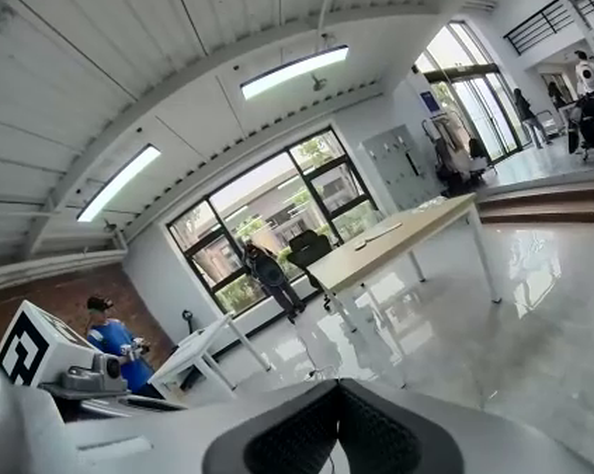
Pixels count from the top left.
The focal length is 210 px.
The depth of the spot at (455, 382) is 0.67 metres.
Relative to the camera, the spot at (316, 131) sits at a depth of 3.84 metres.
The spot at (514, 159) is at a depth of 3.25 metres.
